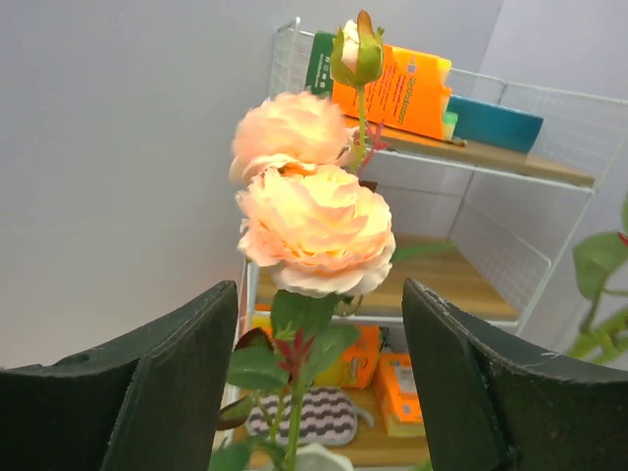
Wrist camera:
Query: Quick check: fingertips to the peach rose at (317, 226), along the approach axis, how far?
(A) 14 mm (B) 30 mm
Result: B
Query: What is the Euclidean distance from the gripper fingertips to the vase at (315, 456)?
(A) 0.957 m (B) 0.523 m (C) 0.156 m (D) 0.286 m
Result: C
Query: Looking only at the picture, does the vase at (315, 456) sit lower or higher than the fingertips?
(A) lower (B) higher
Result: A
